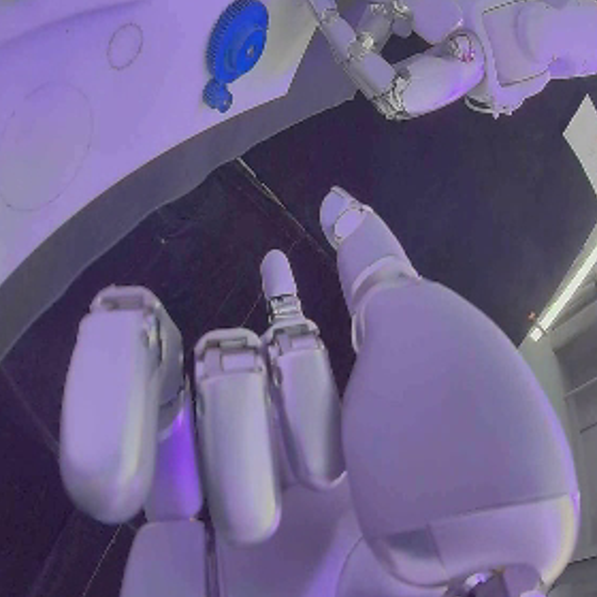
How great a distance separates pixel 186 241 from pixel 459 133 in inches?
34.10

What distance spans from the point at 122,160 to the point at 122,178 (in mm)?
14

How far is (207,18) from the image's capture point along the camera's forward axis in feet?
0.54

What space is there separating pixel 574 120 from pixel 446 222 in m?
0.58

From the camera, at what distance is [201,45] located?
0.594 ft

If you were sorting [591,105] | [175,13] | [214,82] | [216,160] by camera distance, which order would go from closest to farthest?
[175,13] → [214,82] → [216,160] → [591,105]

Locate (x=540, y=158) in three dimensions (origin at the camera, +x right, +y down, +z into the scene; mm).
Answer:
(783, -390, 685)

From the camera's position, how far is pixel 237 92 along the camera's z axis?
26.9cm

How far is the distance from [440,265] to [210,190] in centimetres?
80.5

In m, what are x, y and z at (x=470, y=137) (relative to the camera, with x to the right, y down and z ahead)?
(0.520, -0.416, 0.739)

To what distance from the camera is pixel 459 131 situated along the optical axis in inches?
29.25

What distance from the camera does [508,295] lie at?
86.6cm

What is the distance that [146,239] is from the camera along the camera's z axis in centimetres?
76.3

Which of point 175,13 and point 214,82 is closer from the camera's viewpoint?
point 175,13

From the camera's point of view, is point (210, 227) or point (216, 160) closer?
point (216, 160)

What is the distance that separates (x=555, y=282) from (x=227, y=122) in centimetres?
115.5

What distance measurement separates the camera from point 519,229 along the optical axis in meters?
0.78

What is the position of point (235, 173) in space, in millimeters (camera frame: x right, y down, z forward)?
(-233, -352, 998)

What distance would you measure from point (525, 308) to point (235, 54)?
1139 millimetres

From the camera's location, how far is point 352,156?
2.826 feet

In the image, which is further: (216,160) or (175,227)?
(175,227)

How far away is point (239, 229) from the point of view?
904 mm

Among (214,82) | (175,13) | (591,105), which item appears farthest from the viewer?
(591,105)
